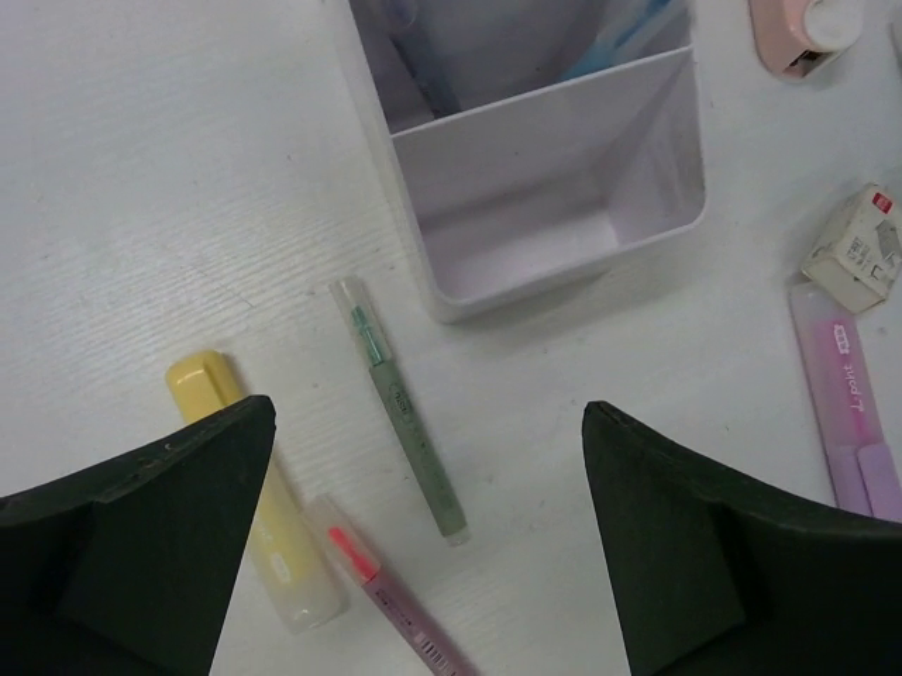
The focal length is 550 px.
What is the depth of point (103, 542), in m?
0.077
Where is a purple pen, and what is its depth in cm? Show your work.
Location: (860, 457)
Opposite edges: (817, 411), (873, 397)
Apparent size = sqrt((873 - 817)**2 + (411 - 397)**2) = 58 px
True size ~ 2.5 cm
Distance from the camera = focal length * true size / apparent size = 550 * 2.5 / 58 = 23.7 cm
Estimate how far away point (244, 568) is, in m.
0.226
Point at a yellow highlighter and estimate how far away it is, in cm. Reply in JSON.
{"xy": [286, 556], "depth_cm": 22.3}
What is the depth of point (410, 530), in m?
0.230
